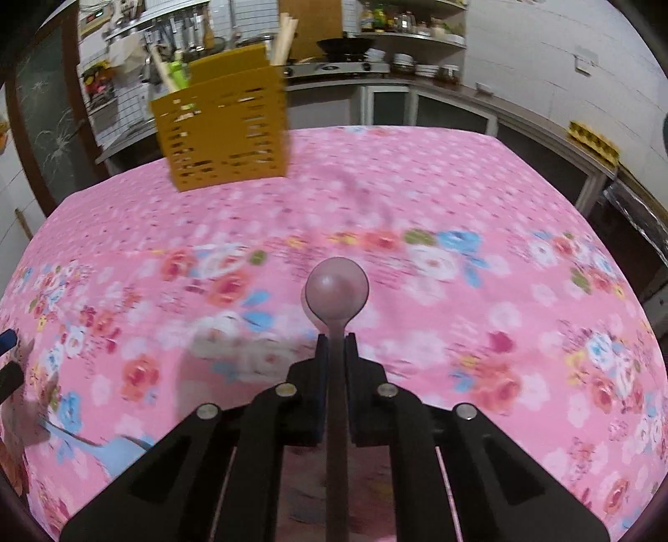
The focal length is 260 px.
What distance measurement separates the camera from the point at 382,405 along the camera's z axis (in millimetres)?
76

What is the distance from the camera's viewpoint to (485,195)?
9.53 inches

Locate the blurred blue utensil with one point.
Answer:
(122,450)

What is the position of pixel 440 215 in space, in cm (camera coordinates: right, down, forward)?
(9.6, -5.3, 21.6)

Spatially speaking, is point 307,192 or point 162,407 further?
point 307,192

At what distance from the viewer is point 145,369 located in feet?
0.414

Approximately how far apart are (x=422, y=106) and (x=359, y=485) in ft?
4.876

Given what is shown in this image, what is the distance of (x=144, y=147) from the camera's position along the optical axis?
74.8 centimetres

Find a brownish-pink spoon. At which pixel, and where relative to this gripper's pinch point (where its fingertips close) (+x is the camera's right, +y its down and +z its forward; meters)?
(336, 288), offset (0.000, -0.028, 0.011)

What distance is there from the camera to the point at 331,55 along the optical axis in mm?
1006

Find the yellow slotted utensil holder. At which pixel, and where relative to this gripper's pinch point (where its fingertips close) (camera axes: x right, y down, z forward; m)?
(222, 136), offset (-0.125, -0.187, 0.105)

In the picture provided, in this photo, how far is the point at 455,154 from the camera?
1.040ft

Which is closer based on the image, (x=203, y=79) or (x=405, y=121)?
(x=203, y=79)

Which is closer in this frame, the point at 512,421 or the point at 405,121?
the point at 512,421

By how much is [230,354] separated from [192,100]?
0.256m

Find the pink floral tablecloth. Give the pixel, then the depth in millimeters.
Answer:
(481, 200), 234 millimeters

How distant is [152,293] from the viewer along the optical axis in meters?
0.168

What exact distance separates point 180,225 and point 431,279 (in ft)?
0.777

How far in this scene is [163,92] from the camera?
3.024 feet

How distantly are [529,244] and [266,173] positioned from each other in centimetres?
28.9

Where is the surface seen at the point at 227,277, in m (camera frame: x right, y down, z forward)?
(-0.078, 0.003, 0.177)
